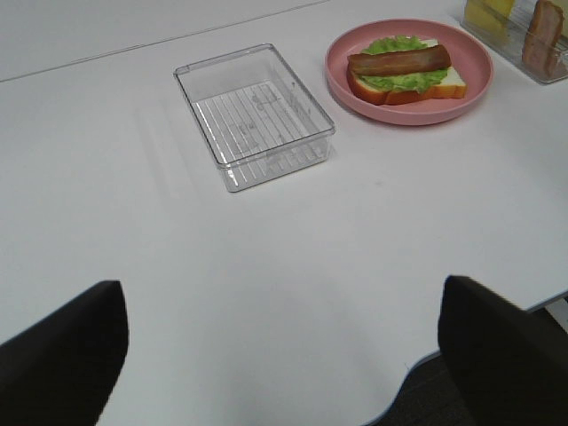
Estimate the real-world distance between the point at column 399, row 89 and the point at column 404, row 22. Answer in centimetres. No need to be exact. Write numbers in words.

Fifteen centimetres

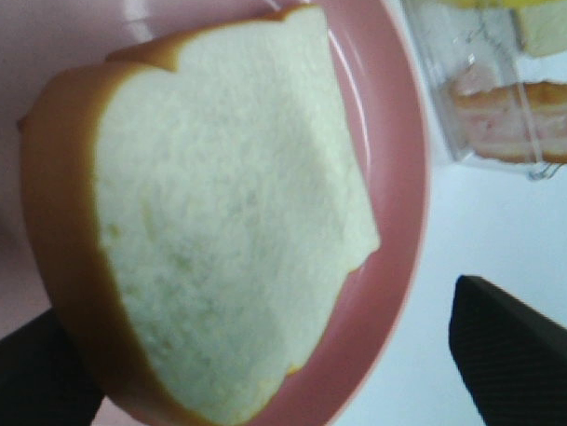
Estimate the real-world distance between the point at column 19, row 308 and the point at column 374, row 152. Answer in centimetres. No need to be exact. Write numbers in words.

Fifteen centimetres

